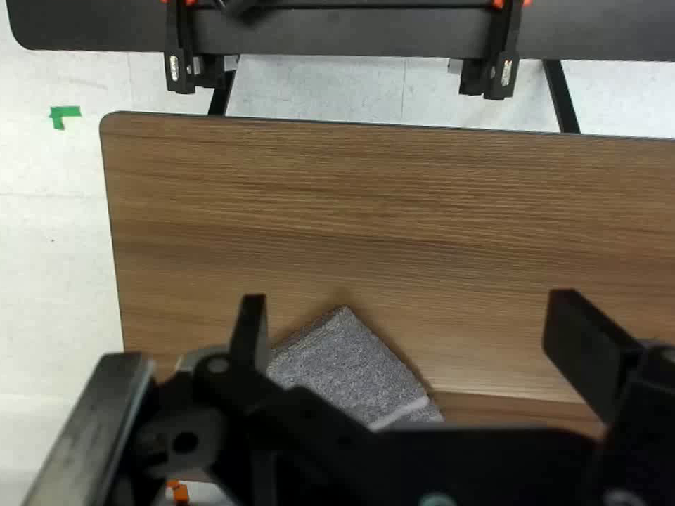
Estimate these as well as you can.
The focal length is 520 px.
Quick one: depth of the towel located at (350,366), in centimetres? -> Around 55.5 centimetres
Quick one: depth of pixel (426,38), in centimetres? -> Around 43.4 centimetres
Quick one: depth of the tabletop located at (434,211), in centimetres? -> Around 49.3 centimetres
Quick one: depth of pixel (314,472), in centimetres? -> Around 8.8 centimetres
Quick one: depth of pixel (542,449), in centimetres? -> Around 9.5 centimetres
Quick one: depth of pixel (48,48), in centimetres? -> Around 45.4 centimetres
